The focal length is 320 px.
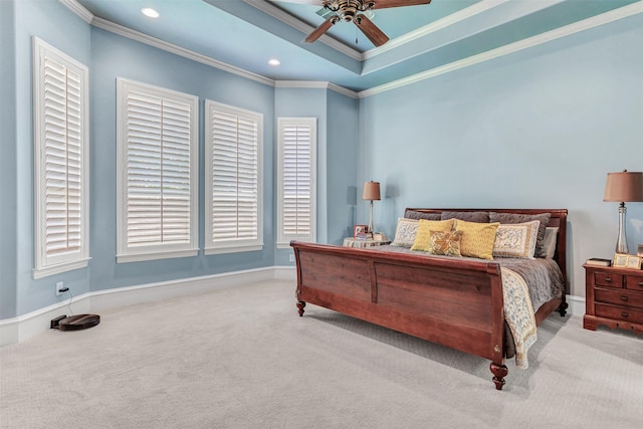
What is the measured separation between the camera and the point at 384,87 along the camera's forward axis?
5.29 metres

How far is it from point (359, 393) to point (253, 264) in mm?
3287

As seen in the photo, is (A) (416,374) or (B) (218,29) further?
(B) (218,29)

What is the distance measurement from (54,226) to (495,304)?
3.79 metres

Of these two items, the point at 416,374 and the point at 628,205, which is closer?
the point at 416,374

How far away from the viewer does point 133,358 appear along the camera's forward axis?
248 centimetres

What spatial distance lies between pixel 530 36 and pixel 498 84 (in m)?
0.57

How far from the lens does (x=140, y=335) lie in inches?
115

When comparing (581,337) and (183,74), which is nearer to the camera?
(581,337)

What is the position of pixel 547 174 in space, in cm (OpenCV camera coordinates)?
(259, -46, 373)

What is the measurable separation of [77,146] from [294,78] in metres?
3.10

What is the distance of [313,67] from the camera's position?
15.2ft

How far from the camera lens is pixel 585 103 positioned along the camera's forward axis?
3.48 metres

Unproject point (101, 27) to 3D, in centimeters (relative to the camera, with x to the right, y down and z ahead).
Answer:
(-241, -205, 357)

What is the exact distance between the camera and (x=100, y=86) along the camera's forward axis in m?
3.59

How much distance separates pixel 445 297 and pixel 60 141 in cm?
373

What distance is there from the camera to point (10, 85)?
2.67 meters

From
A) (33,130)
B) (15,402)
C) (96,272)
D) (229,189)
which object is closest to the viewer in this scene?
(15,402)

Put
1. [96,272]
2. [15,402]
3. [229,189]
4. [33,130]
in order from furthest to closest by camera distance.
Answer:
[229,189]
[96,272]
[33,130]
[15,402]

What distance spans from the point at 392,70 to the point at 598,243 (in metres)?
3.30

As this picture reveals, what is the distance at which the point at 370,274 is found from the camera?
2.79m

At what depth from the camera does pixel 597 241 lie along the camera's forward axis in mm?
3414

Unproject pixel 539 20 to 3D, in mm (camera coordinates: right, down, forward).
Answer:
(2289, -2040, 3414)
